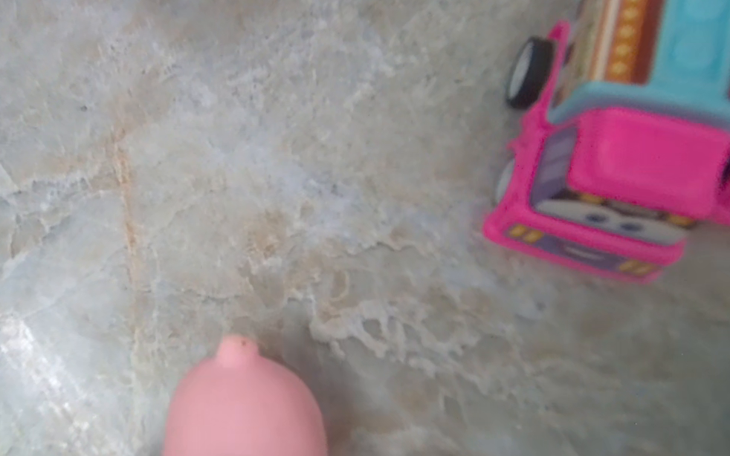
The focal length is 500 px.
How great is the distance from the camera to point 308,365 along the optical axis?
10.6 cm

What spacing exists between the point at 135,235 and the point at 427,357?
6.8 cm

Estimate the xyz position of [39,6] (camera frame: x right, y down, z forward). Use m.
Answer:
(-0.086, -0.056, 0.116)

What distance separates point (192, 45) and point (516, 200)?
0.08 meters

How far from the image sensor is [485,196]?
0.12m

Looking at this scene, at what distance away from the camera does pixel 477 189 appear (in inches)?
4.60

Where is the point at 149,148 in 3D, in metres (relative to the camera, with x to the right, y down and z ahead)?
(-0.051, -0.018, 0.111)

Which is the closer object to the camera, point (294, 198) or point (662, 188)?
point (662, 188)

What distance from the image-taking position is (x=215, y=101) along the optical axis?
0.12m

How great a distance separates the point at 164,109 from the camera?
11.4cm

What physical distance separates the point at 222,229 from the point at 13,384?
5.8 centimetres

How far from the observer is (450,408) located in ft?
0.35

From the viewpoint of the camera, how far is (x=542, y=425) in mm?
109

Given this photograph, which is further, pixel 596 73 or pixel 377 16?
pixel 377 16

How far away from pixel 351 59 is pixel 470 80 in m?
0.03

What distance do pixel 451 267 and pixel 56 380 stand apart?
89 mm

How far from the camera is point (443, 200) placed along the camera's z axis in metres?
0.12

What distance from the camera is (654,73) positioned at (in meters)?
0.09

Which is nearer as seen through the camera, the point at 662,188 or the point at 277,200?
the point at 662,188

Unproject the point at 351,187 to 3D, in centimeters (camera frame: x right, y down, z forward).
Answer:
(-0.4, -0.8, 11.4)
